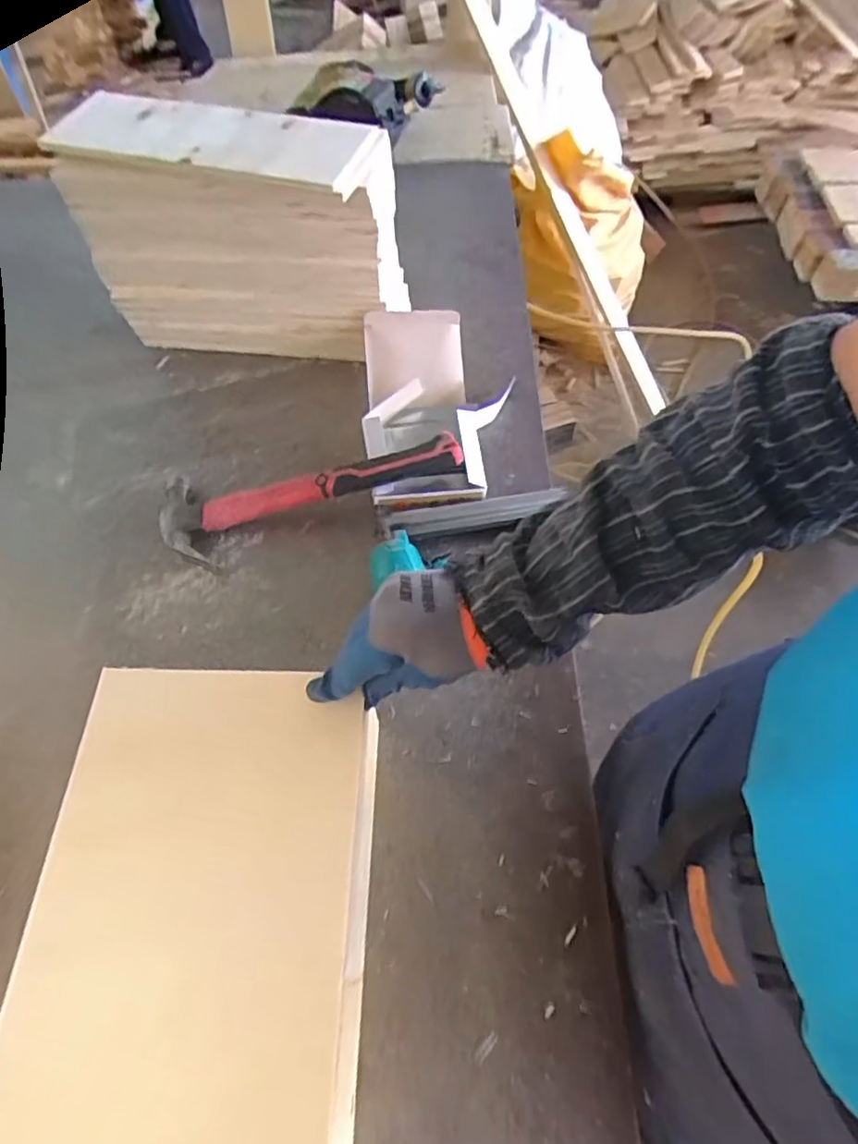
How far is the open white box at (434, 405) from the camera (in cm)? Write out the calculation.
Edges: (438, 310), (438, 505)
True span across the view ≈ 23.1 cm
Apparent span = 505 − 310 = 195 px
Focal length ≈ 640 px
Distance = focal length × true span ÷ apparent span = 640 × 23.1 ÷ 195 = 75.8 cm
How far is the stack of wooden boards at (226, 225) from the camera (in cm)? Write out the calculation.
Edges: (51, 179), (395, 204)
True span across the view ≈ 42.5 cm
Apparent span = √((395 − 51)² + (204 − 179)²) = 345 px
Distance = focal length × true span ÷ apparent span = 640 × 42.5 ÷ 345 = 78.8 cm
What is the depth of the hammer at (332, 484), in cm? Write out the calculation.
Edges: (158, 522), (463, 469)
True span across the view ≈ 34.0 cm
Apparent span = √((463 − 158)² + (522 − 469)²) = 310 px
Distance = focal length × true span ÷ apparent span = 640 × 34.0 ÷ 310 = 70.2 cm
